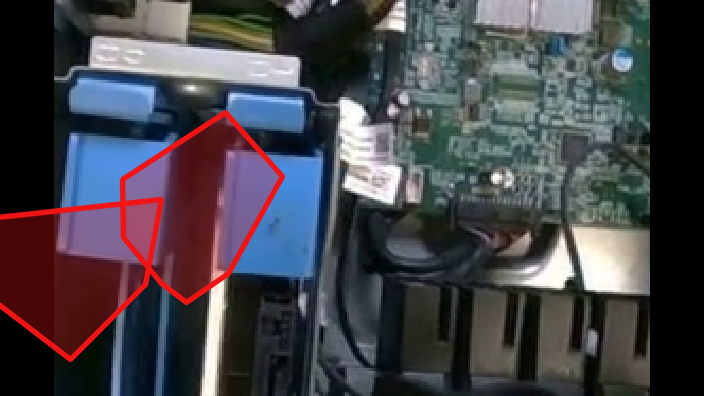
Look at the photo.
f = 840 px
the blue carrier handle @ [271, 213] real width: 0.8 inches.
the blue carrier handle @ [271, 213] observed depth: 7.1 inches.
